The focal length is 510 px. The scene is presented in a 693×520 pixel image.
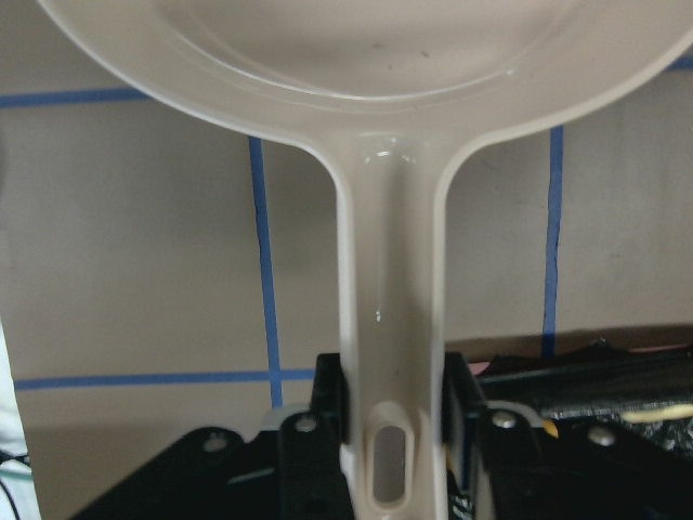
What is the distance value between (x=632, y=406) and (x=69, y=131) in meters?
0.503

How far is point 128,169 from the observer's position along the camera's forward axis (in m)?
0.421

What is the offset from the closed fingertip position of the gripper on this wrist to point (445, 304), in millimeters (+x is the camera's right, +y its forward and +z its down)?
(66, 276, 1)

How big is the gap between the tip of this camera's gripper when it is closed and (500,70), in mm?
128

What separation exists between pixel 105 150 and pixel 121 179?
27mm

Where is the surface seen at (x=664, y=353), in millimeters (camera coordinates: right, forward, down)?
(256, 420, 79)

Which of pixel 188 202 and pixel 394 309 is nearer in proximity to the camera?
pixel 394 309

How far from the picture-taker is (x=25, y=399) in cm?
46.8

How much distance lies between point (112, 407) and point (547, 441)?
1.498ft

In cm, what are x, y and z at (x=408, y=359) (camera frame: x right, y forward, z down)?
(1.6, 15.1, 3.0)

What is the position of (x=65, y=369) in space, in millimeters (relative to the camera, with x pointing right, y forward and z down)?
(-265, 461, 102)

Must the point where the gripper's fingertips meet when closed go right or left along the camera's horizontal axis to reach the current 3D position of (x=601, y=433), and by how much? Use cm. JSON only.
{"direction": "right", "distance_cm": 3.9}

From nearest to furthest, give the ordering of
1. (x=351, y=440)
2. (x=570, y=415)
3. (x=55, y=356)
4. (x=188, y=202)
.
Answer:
(x=351, y=440) → (x=570, y=415) → (x=188, y=202) → (x=55, y=356)

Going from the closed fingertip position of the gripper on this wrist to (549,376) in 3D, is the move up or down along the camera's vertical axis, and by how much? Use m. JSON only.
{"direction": "down", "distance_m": 0.058}

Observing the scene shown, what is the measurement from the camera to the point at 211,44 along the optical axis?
0.187m

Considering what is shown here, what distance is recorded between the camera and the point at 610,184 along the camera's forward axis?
1.345 ft

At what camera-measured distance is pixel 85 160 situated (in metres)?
0.421

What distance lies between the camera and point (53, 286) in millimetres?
445

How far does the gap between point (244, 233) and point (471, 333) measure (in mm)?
213

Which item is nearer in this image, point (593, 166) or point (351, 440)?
point (351, 440)

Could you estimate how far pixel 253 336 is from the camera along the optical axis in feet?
1.468

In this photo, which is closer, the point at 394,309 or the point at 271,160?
the point at 394,309

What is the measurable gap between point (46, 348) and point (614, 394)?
1.603 feet

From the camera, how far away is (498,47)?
0.200 m

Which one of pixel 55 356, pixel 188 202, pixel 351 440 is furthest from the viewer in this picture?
pixel 55 356

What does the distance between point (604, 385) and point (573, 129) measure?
0.205 m

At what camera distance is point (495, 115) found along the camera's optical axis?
0.162 m
